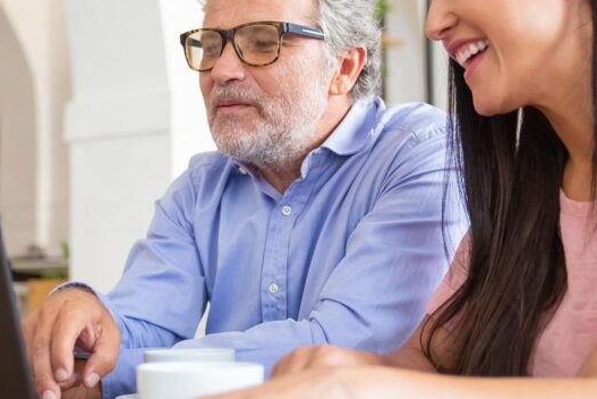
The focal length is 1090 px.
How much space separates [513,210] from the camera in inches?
52.5

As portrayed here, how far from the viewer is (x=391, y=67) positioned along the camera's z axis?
24.4ft

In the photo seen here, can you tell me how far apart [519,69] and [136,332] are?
87cm

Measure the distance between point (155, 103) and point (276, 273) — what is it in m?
2.34

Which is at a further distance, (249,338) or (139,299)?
(139,299)

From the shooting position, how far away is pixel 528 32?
1.21m

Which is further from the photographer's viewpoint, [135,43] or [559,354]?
[135,43]

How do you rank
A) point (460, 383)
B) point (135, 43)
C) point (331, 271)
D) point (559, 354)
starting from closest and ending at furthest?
point (460, 383)
point (559, 354)
point (331, 271)
point (135, 43)

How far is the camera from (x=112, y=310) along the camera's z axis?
1.79 metres

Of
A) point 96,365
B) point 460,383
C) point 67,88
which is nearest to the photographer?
point 460,383

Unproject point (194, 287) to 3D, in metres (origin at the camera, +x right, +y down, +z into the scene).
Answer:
(-0.19, 0.16, 1.95)

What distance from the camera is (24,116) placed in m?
8.27

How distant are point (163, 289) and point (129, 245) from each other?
2.28 m

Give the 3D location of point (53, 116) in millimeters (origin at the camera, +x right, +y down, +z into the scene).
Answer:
(-1883, -641, 8286)

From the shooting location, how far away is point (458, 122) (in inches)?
56.9

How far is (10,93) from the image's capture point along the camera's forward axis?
327 inches

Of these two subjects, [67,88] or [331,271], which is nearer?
[331,271]

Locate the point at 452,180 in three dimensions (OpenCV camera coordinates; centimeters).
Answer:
(24, -3, 169)

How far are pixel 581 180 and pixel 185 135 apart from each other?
292 centimetres

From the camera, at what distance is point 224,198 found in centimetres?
201

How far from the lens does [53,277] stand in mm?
6842

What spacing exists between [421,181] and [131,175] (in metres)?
2.58

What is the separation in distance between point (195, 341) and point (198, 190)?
1.97 feet
